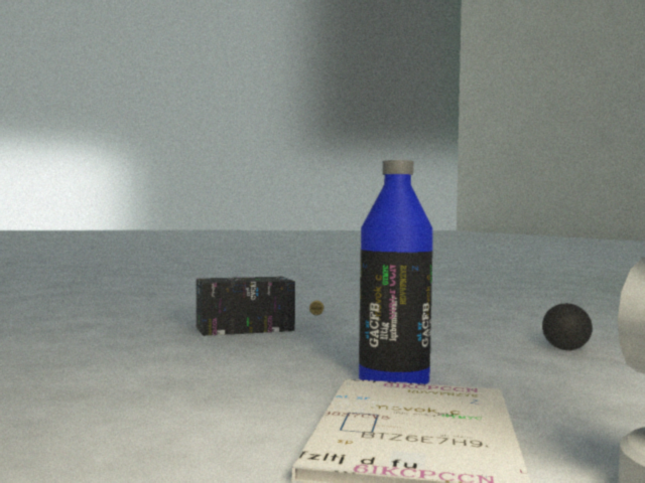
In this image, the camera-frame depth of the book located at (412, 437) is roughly 43cm.
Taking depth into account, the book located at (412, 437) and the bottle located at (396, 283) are 18cm apart.
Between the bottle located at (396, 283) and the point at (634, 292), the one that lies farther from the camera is the bottle located at (396, 283).
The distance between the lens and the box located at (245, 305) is 83cm.
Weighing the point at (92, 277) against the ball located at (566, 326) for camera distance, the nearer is the ball located at (566, 326).
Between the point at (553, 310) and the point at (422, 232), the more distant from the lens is the point at (553, 310).
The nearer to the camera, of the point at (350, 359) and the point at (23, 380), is the point at (23, 380).
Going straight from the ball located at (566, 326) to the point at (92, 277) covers 114cm.
